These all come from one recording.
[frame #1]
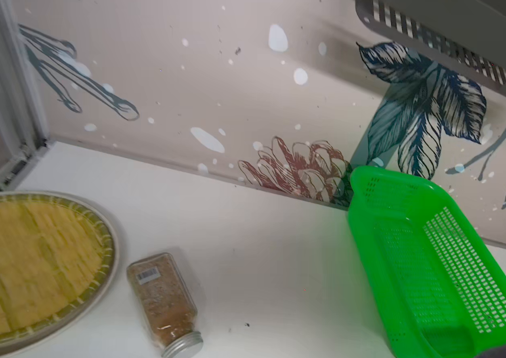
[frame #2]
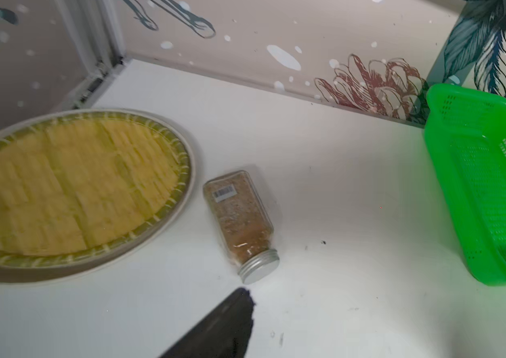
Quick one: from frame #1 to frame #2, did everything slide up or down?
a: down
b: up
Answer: b: up
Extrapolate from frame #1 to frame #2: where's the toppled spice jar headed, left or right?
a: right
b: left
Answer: a: right
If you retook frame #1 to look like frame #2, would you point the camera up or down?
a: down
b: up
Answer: a: down
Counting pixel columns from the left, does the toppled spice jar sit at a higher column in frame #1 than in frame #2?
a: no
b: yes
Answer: a: no
